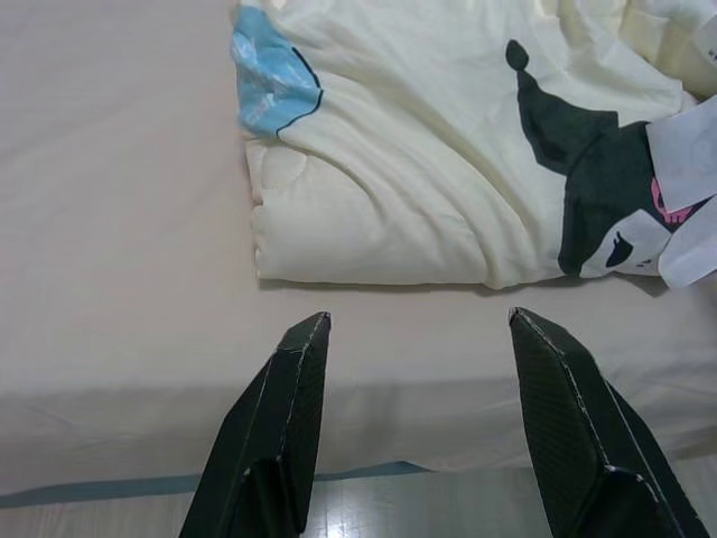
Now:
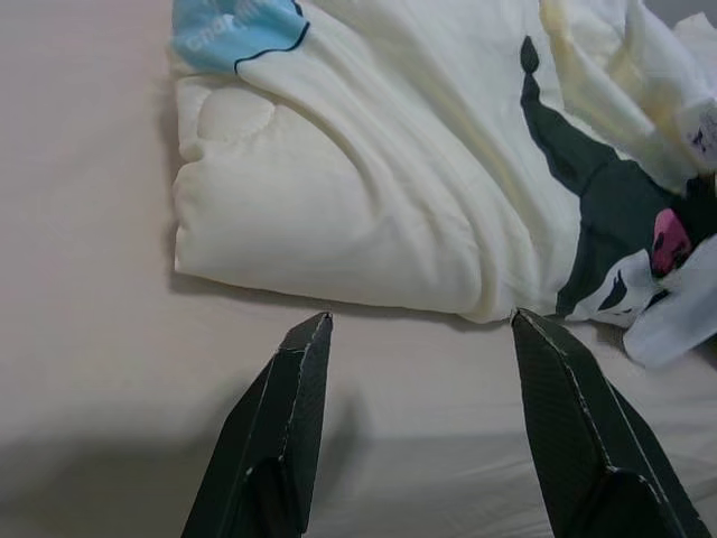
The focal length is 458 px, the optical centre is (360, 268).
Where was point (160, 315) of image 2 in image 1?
[256, 306]
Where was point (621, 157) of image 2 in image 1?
[621, 123]
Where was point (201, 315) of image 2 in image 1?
[281, 303]
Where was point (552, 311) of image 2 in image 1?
[560, 273]
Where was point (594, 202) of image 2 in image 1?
[582, 177]
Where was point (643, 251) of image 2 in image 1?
[641, 212]
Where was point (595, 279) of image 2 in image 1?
[591, 244]
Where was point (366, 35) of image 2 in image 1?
[367, 86]
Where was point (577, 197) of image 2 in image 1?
[564, 177]
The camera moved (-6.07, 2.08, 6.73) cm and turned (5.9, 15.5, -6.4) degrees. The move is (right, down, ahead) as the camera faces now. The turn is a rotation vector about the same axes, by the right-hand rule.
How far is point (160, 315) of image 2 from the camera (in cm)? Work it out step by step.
Match in image 1: (256, 306)
Lens distortion: small
With the camera's turn undone = (256, 306) rotated by (-5.9, -15.5, 6.4) degrees = (104, 340)
Shift in x = 104 - 160 = -56 px
Pixels from centre = 104 - 360 = -256 px
Depth = (focal length * move right - pixels from centre * move ahead) / shift = (458 * (-6.07) - (-256) * 6.73) / (-56) = (-2780.06 - (-1722.88)) / (-56) = -1057.18 / (-56) = 18.9 cm
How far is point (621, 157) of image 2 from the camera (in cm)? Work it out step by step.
Match in image 1: (621, 123)
Lens distortion: small
With the camera's turn undone = (621, 123) rotated by (-5.9, -15.5, 6.4) degrees = (482, 205)
Shift in x = 482 - 621 = -139 px
Pixels from centre = 482 - 360 = 122 px
Depth = (focal length * move right - pixels from centre * move ahead) / shift = (458 * (-6.07) - 122 * 6.73) / (-139) = (-2780.06 - 821.06) / (-139) = -3601.12 / (-139) = 25.9 cm
